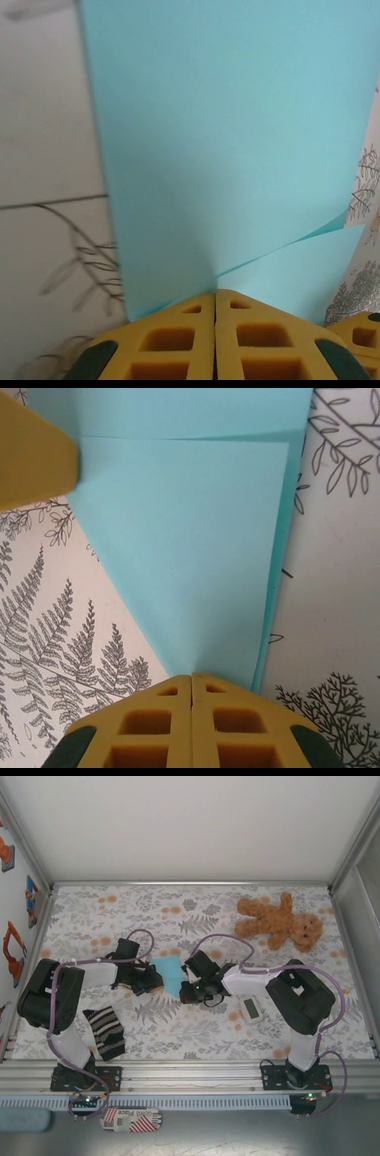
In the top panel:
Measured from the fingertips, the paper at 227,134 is five centimetres away.
